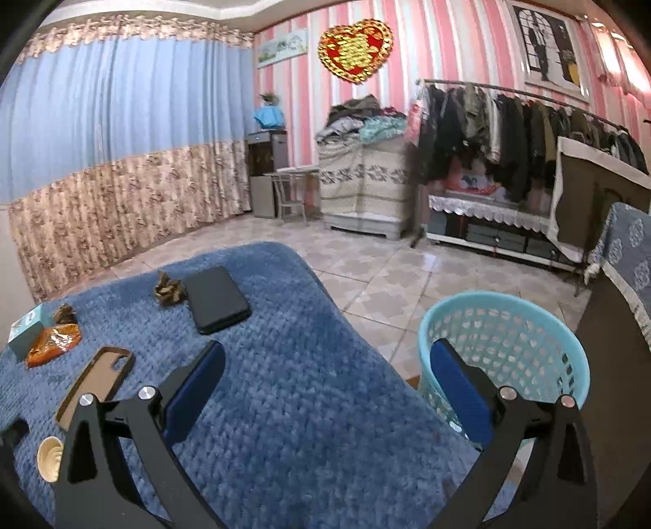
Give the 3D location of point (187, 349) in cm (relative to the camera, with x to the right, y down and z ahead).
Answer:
(-16.8, 9.9, 25.7)

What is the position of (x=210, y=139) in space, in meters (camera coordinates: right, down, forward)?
(-1.308, -1.438, 2.349)

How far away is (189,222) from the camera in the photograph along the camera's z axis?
2471 mm

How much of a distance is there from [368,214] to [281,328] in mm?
1874

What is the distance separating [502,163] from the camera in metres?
1.298

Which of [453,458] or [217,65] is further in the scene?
[217,65]

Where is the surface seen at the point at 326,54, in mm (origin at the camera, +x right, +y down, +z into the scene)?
(-8, -2321, 2000)

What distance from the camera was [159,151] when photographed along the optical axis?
1.910m

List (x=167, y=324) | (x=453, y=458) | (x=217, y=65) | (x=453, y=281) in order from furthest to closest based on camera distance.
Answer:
(x=217, y=65)
(x=453, y=281)
(x=167, y=324)
(x=453, y=458)

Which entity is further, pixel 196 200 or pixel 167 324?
pixel 196 200

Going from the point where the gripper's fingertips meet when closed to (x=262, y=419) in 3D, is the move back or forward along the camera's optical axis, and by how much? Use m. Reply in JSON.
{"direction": "forward", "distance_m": 0.056}

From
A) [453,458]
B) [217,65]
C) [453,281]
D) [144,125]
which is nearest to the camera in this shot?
[453,458]

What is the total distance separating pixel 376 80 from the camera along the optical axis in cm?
192.6

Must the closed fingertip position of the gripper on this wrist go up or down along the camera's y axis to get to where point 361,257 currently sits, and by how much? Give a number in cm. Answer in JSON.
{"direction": "up", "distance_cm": 10.6}

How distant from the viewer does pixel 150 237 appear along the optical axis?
210.8 cm

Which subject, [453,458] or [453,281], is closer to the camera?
[453,458]

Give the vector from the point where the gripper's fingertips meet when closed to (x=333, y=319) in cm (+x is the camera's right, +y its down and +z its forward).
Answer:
(0.7, 3.0, 18.7)

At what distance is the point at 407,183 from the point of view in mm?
1883

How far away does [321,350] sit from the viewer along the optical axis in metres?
0.265

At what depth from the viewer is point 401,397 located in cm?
20.3

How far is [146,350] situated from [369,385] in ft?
0.912

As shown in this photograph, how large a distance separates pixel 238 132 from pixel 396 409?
319.2cm

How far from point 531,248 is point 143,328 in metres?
2.245

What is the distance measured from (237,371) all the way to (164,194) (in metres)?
2.607

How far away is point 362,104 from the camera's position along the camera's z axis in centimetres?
182.2

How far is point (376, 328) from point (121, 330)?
3.128 ft

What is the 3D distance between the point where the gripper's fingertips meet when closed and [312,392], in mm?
116
